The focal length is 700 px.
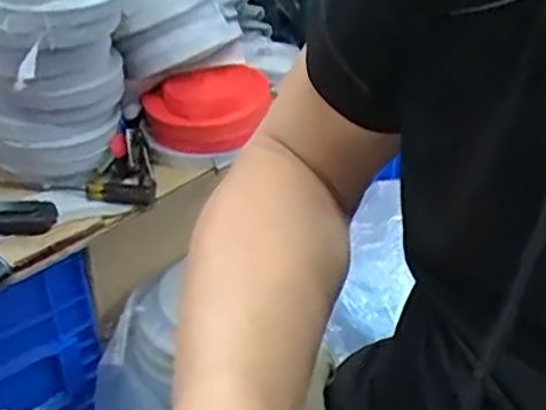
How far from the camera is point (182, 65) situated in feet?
3.54

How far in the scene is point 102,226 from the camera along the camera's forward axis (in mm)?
923

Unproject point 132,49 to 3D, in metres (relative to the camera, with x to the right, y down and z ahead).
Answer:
(-0.208, -0.229, 1.020)

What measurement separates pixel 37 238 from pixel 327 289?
61.4 cm

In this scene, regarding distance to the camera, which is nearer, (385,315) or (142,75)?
(385,315)

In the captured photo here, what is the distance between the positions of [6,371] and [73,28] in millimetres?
497

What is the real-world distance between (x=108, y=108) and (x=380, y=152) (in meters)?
0.69

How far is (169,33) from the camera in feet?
3.54

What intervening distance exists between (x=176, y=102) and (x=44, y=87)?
8.07 inches

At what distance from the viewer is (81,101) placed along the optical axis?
37.65 inches

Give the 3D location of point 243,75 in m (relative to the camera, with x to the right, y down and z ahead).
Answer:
(-0.046, -0.200, 1.071)

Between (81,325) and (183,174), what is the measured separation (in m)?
0.28

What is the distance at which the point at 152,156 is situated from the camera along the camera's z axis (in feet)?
3.25

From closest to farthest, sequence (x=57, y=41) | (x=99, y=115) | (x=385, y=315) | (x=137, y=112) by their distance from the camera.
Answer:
(x=385, y=315) → (x=57, y=41) → (x=99, y=115) → (x=137, y=112)

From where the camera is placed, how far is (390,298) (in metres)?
0.58

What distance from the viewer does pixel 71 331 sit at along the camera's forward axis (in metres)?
1.03

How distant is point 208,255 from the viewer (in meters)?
0.34

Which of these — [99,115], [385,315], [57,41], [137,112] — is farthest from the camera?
[137,112]

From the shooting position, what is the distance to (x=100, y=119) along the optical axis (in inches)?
38.98

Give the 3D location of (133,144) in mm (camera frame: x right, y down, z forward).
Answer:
(-203, -87, 1005)

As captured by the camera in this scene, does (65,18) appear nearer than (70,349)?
Yes

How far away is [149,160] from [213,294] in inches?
26.91
